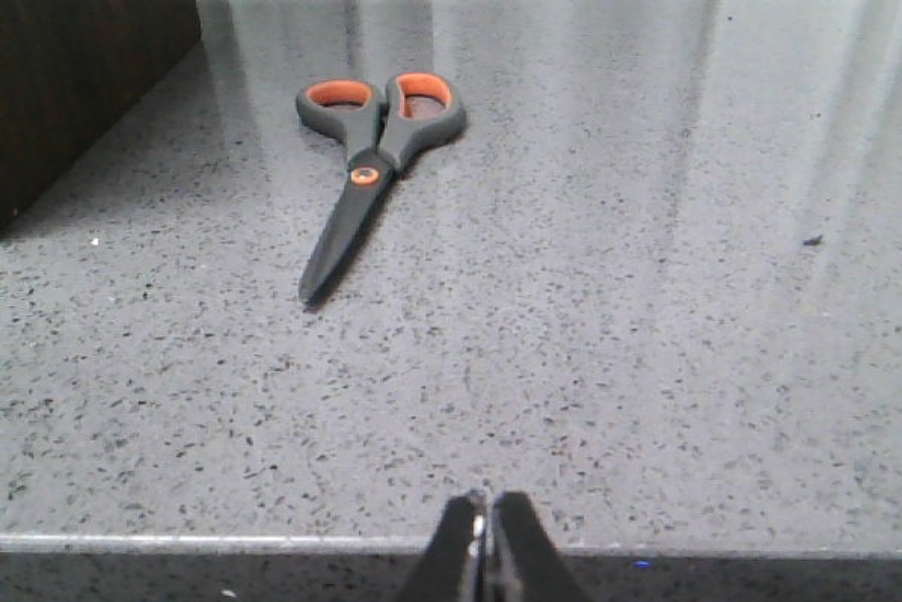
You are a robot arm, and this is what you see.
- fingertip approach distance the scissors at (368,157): 21cm
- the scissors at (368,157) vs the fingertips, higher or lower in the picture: higher
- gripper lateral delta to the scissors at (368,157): left by 5cm
